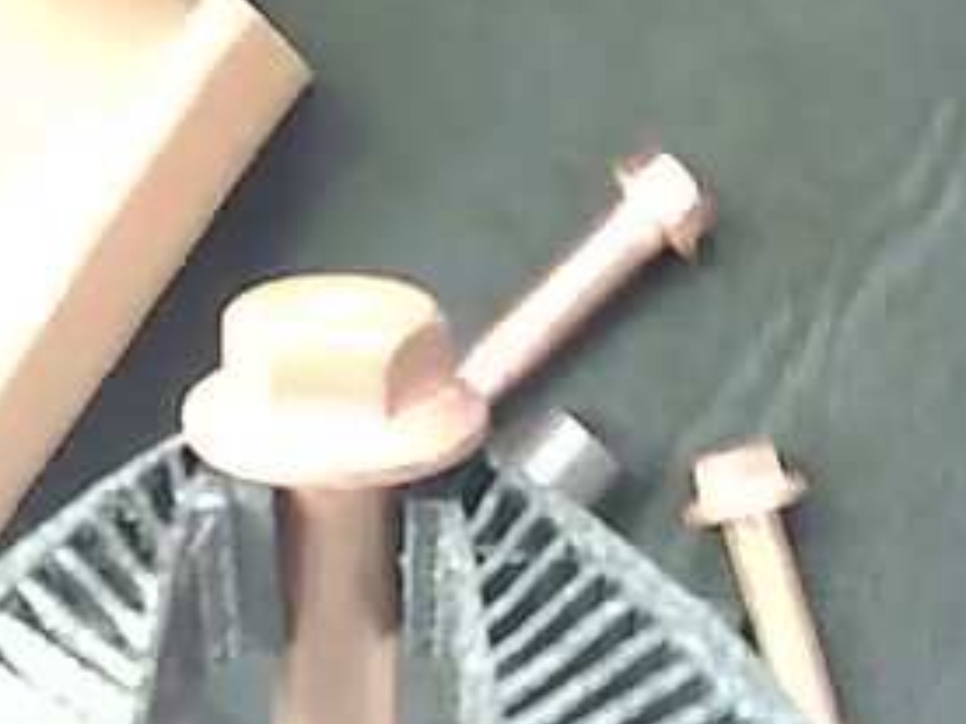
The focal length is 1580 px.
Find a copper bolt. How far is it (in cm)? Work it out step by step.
Position in the image: (659, 211)
Endpoints: (517, 383), (687, 170)
Span in the image = sqrt((687 - 517)**2 + (383 - 170)**2) = 273 px
Actual span ~ 4.8 cm
Depth = focal length * actual span / span in the image = 1580 * 4.8 / 273 = 27.8 cm
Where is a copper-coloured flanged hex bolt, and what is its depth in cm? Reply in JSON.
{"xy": [747, 491], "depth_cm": 26.3}
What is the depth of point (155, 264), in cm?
27.3
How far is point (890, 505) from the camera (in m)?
0.274
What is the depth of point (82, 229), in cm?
25.1
